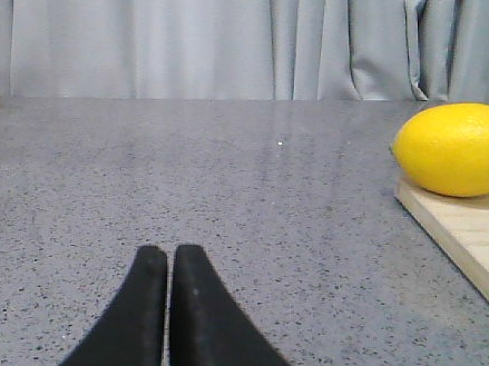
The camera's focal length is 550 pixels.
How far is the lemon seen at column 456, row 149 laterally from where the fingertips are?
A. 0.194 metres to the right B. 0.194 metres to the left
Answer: A. 0.194 metres to the right
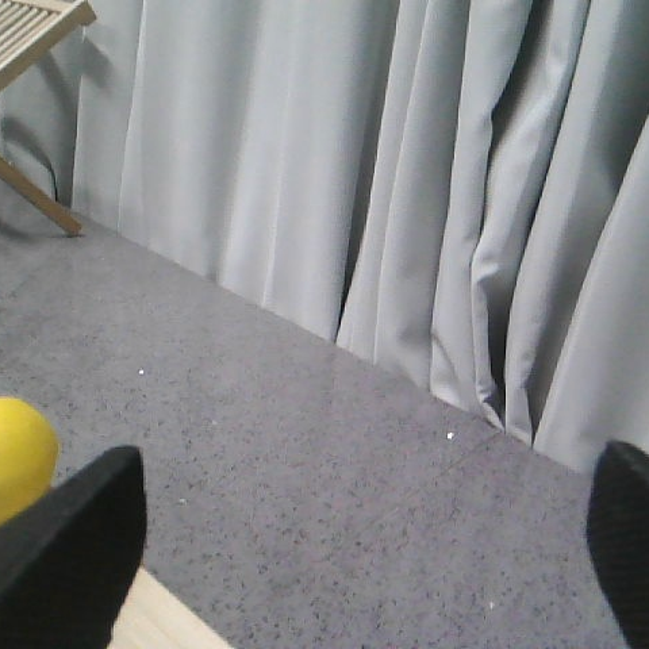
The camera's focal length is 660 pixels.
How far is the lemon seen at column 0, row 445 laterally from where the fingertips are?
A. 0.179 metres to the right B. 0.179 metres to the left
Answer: B. 0.179 metres to the left
